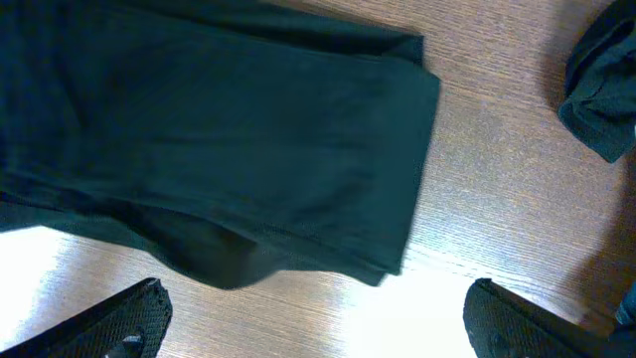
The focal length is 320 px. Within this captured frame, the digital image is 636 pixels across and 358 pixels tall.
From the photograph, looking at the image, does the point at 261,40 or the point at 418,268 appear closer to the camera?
the point at 261,40

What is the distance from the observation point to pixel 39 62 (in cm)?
30.5

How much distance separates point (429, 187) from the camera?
1.003 ft

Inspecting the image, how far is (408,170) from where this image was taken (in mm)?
303

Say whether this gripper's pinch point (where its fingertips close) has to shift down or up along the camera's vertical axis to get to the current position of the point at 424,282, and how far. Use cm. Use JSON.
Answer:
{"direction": "down", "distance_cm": 7.1}

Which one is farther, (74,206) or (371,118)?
(74,206)

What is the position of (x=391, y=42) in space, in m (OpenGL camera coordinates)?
(0.067, 0.120, -0.284)

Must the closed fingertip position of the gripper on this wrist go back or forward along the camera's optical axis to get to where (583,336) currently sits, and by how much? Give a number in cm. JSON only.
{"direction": "back", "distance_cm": 3.4}

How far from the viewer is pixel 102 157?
317mm

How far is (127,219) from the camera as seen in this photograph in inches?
12.66

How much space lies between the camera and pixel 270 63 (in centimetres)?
29.3

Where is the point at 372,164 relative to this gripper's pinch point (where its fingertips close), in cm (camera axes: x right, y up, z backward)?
(5.4, 4.7, -20.9)

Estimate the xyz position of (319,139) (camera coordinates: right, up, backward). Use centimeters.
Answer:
(0.4, 3.6, -30.2)

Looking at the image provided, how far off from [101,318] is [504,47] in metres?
0.331

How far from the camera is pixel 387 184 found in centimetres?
30.7

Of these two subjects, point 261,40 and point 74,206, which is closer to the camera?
point 261,40

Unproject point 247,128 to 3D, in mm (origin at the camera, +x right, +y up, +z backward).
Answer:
(-63, 46, -304)

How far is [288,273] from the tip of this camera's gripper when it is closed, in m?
0.246

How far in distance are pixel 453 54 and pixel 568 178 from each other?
15.8 centimetres

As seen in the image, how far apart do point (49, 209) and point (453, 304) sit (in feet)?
1.380

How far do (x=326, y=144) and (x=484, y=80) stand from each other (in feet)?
0.498

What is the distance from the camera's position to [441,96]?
11.42 inches

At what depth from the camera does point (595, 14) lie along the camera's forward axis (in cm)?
27.0

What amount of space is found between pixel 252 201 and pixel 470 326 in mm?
247

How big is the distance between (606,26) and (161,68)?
378 mm
